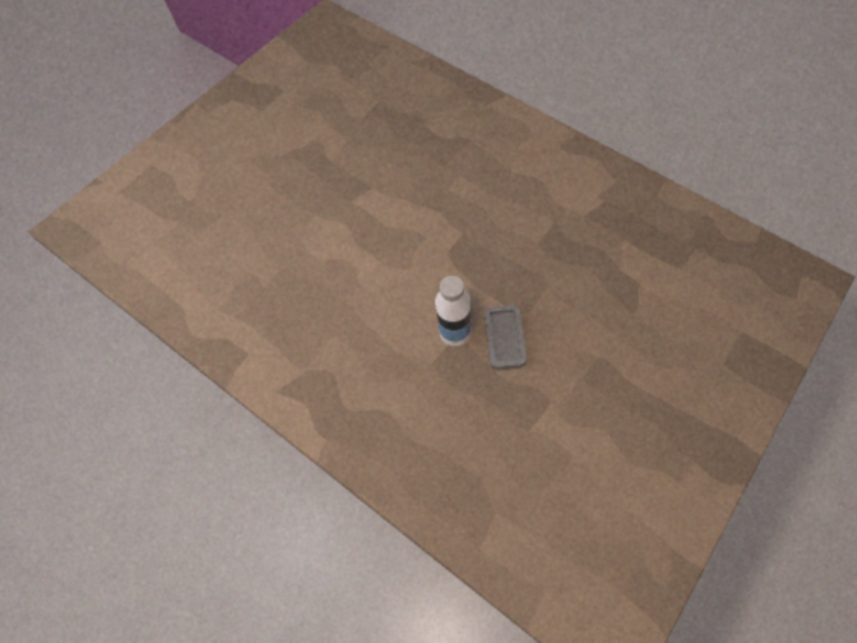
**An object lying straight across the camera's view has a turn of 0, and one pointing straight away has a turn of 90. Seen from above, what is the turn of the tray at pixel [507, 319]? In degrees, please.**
~87°

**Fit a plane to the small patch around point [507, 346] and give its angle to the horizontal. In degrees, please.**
~0°

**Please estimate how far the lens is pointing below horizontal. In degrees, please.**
~64°

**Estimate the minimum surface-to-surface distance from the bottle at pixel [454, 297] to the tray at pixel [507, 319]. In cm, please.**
~2.1 centimeters

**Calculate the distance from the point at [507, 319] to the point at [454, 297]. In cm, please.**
~14.4 centimeters

